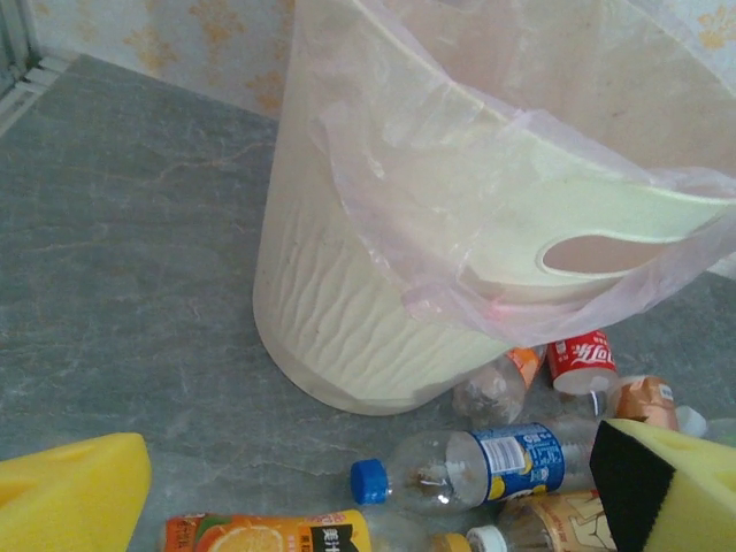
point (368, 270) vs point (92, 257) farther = Point (92, 257).
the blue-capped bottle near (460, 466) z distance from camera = 34 centimeters.
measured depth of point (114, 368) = 35 centimeters.
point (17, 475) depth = 7 centimeters.
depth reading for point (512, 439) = 36 centimeters.
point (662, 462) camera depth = 7 centimeters.
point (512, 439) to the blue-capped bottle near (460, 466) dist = 5 centimeters.
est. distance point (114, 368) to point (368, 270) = 24 centimeters.
